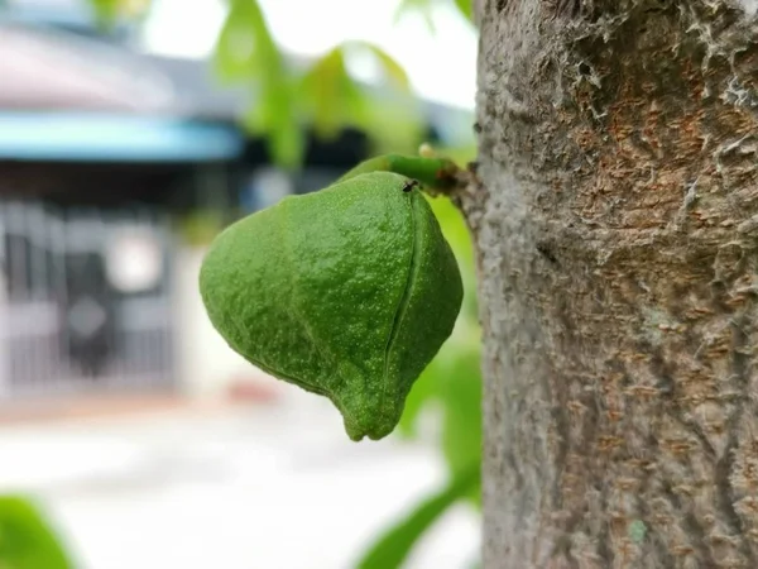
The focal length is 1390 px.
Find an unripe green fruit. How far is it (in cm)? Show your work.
Location: (339, 293)
Endpoints: (210, 250), (450, 331)
Apparent size = sqrt((450 - 210)^2 + (331 - 250)^2) = 253 px
Real size ≈ 4.8 cm
Distance from the camera = focal length * real size / apparent size = 1390 * 4.8 / 253 = 26.4 cm
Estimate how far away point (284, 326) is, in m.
0.267
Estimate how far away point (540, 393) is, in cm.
26.0
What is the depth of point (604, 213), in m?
0.247
